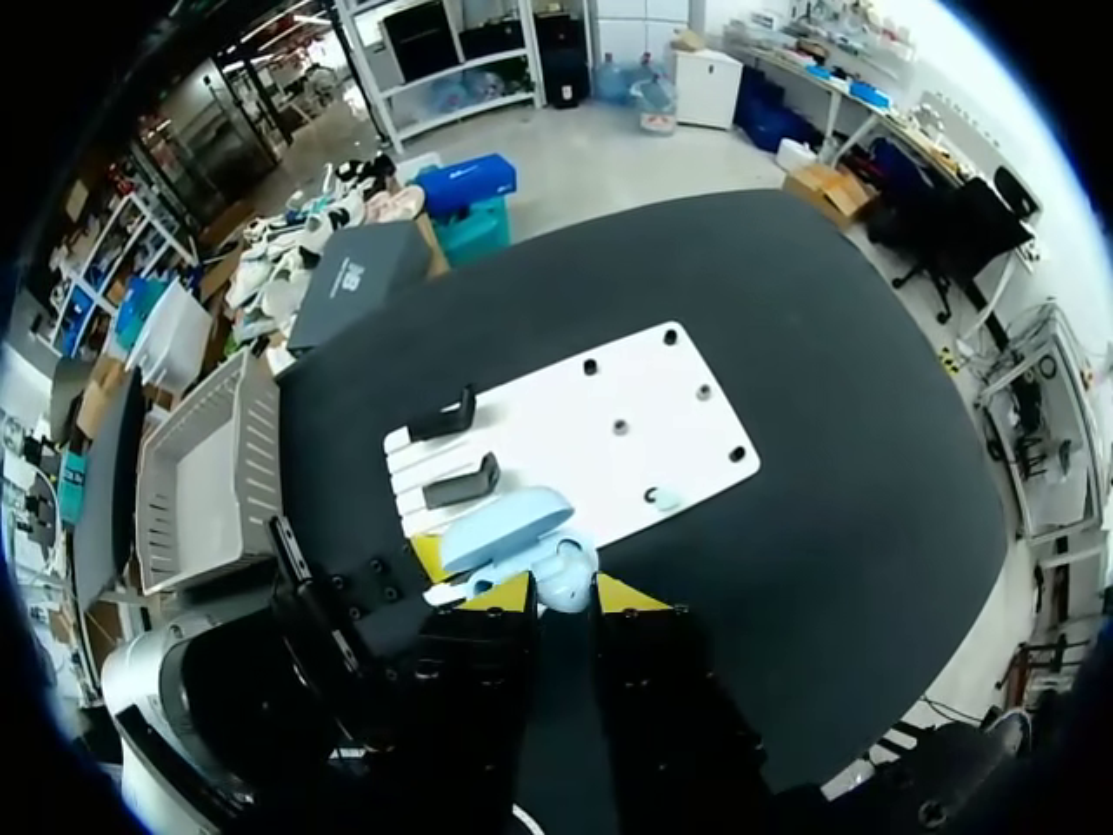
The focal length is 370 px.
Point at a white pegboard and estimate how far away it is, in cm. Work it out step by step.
Pixel: (639, 425)
Edge pixels: (533, 372), (603, 545)
Apparent size = √((603 − 533)² + (545 − 372)²) = 187 px
Physical size ≈ 15.8 cm
Depth = focal length × physical size ÷ apparent size = 370 × 15.8 ÷ 187 = 31.3 cm
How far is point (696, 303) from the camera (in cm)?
34.1
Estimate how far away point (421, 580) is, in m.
0.125
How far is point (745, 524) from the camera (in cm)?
27.0
